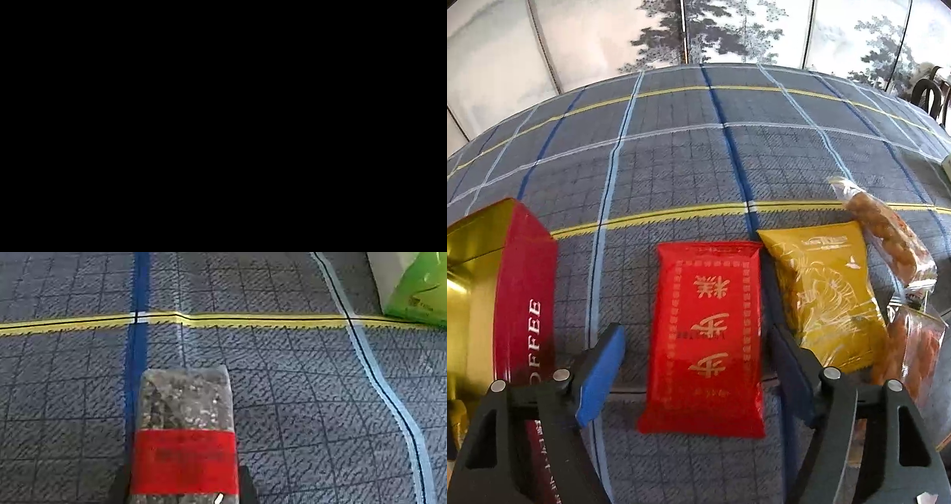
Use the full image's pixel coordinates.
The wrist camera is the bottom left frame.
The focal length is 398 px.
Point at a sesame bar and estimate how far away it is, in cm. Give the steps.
Pixel: (184, 475)
Edges: (131, 484), (237, 481)
Apparent span = √((237 - 131)² + (484 - 481)²) = 106 px
Real span ≈ 2.6 cm
Distance = focal length · real span / apparent span = 398 · 2.6 / 106 = 9.8 cm
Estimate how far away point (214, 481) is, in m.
0.094
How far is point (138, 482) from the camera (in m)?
0.095
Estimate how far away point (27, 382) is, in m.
0.158
